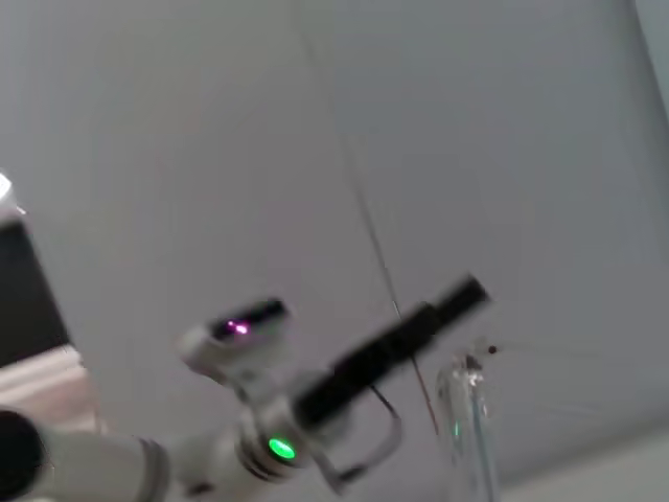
how far away is the spot at pixel (574, 411) from the camera in this shot
Round it.
78cm

Does this frame include the grey wall?
yes

depth from camera for the spot at pixel (427, 123)
Round it.
74cm

